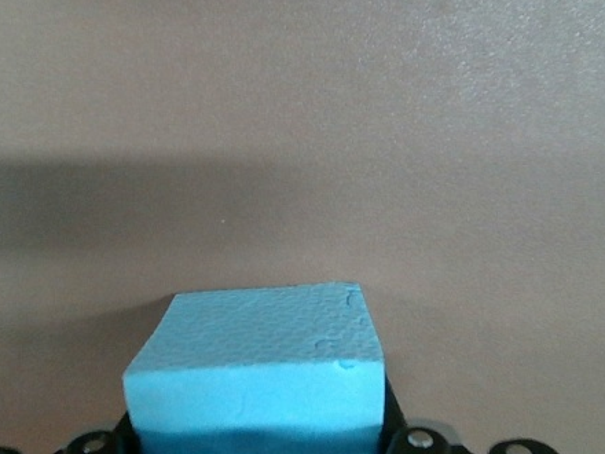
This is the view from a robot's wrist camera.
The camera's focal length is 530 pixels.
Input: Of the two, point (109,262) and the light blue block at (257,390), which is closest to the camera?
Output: The light blue block at (257,390), I think.
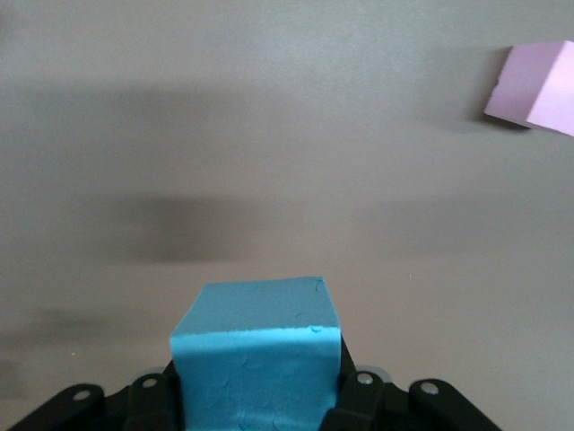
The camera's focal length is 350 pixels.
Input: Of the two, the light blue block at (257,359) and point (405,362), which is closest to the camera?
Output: The light blue block at (257,359), I think.
